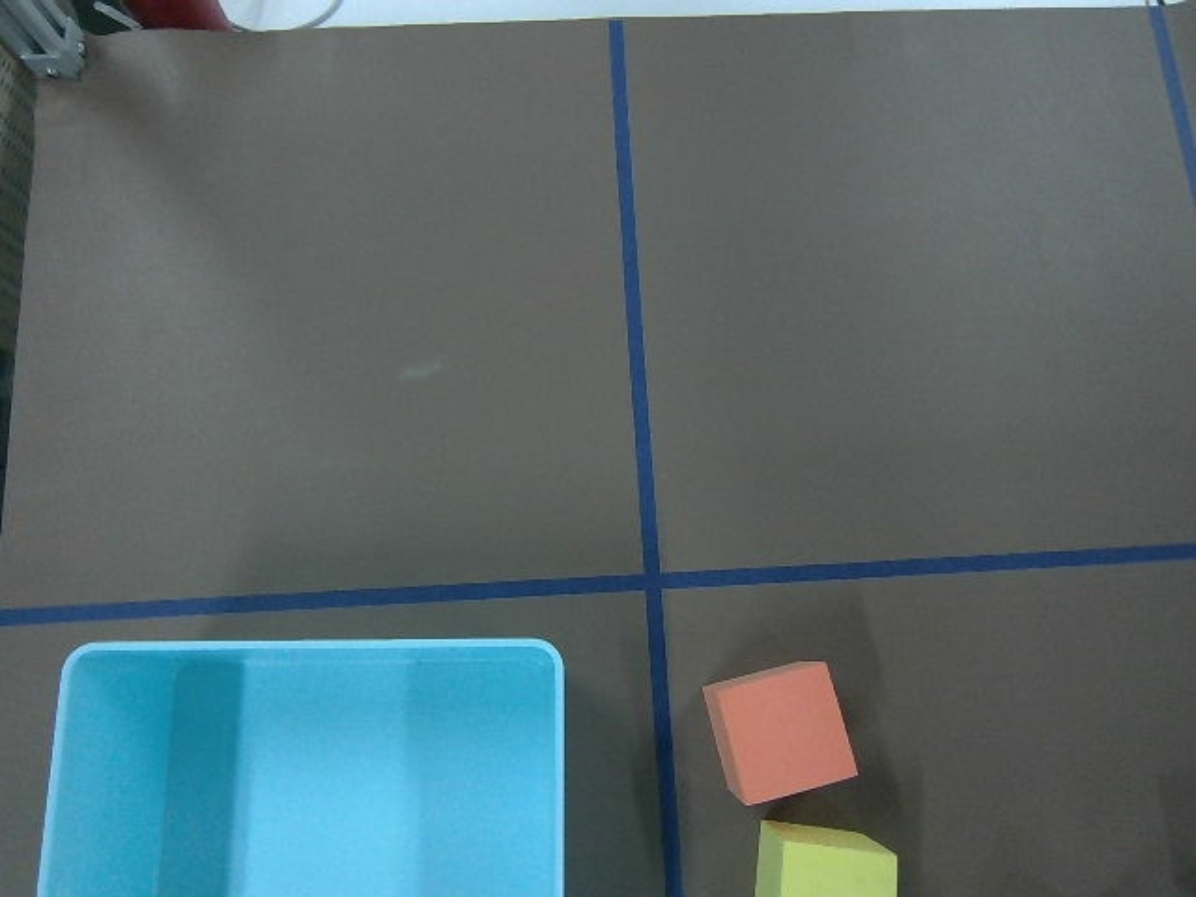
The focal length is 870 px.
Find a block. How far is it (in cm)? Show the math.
Position in the image: (782, 742)
Edges: (763, 672), (796, 791)
Apparent size = √((796 - 763)² + (791 - 672)²) = 123 px
True size ≈ 6.3 cm
Distance from the camera = focal length × true size / apparent size = 870 × 6.3 / 123 = 44.6 cm
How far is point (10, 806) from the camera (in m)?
0.504
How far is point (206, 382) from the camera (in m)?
0.562
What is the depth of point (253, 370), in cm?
56.4
